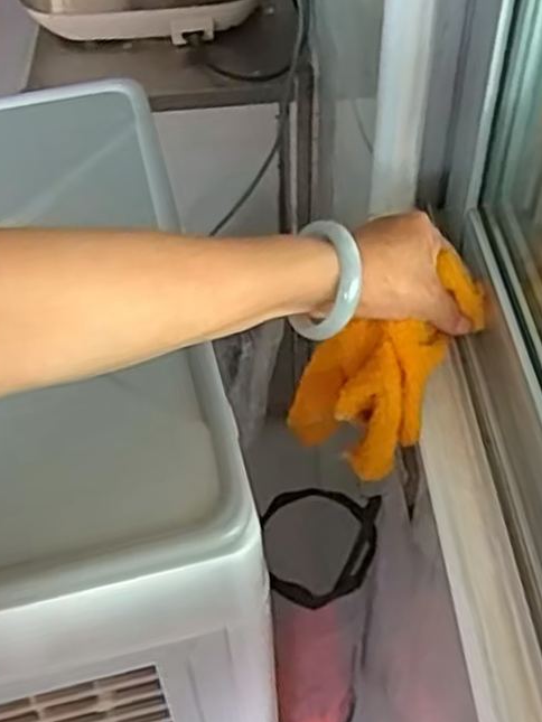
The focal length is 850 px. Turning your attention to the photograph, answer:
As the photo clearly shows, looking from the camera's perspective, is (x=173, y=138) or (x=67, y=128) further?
(x=173, y=138)

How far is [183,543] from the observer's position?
1.549 ft

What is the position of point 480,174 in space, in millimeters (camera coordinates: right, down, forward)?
(142, -126, 563)

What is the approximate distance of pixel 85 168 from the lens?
706mm

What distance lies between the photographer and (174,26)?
114.9 cm

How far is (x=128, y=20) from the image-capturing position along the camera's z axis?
3.734ft

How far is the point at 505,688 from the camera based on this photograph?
456 mm

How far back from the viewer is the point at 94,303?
39.9 cm

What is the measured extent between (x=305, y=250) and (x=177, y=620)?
0.230 m

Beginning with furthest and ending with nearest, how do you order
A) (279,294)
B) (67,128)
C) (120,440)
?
(67,128) → (120,440) → (279,294)

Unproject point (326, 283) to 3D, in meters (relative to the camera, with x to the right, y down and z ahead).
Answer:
(0.032, -0.045, 0.484)

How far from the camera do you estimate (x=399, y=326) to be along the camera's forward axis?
0.526 meters

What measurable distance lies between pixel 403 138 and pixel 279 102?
534 millimetres

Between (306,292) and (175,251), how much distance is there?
9.0cm

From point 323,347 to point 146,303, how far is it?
0.171 meters

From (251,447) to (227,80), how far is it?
0.497 m

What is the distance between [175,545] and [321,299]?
0.518ft

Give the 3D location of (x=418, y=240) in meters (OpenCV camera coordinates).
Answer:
(0.090, -0.075, 0.517)

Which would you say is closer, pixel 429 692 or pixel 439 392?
pixel 439 392

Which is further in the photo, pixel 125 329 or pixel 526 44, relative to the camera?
pixel 526 44

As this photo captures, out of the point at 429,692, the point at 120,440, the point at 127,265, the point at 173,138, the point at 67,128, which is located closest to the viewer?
the point at 127,265

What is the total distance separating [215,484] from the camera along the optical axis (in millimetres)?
508

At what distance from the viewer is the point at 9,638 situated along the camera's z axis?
49.0cm
